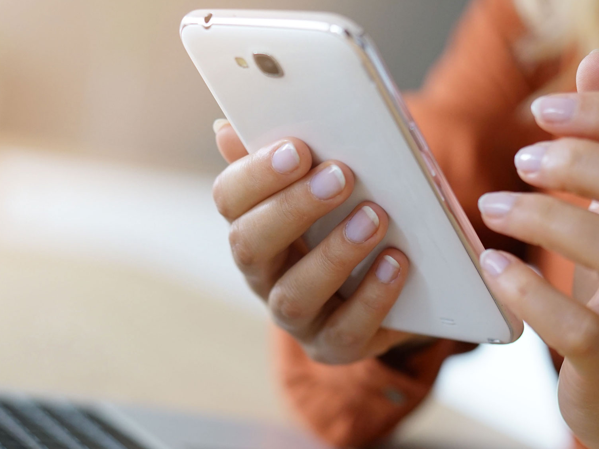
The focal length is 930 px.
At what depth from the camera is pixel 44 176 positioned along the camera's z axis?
6.87 feet

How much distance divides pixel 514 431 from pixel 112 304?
574 mm

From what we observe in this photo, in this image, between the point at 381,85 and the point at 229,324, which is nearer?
the point at 381,85

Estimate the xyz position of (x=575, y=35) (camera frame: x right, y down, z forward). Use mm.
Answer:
(270, -185, 921)

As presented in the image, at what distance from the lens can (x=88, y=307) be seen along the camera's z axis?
1.08 metres

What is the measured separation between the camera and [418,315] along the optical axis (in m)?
0.49

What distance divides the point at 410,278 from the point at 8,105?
2.87m

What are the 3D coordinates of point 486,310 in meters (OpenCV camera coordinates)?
(0.09, 0.04, 0.45)

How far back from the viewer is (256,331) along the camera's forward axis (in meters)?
1.19

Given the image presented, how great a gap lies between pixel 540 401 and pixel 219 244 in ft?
2.35

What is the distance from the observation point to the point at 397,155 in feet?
1.29

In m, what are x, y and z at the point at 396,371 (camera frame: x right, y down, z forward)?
(0.07, 0.11, 0.68)

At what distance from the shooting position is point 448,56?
1.23 m

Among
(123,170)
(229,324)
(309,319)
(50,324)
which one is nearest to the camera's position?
(309,319)

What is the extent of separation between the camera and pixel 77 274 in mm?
1285

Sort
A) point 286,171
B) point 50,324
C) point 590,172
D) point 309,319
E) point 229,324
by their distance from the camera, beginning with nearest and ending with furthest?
1. point 590,172
2. point 286,171
3. point 309,319
4. point 50,324
5. point 229,324

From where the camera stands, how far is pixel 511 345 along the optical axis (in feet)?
4.52

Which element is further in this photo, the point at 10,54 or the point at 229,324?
the point at 10,54

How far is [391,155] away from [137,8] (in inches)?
107

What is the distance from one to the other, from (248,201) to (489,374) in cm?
102

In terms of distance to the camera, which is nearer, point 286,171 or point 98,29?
point 286,171

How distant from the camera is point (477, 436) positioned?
2.65 ft

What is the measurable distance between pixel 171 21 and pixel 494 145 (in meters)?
2.19
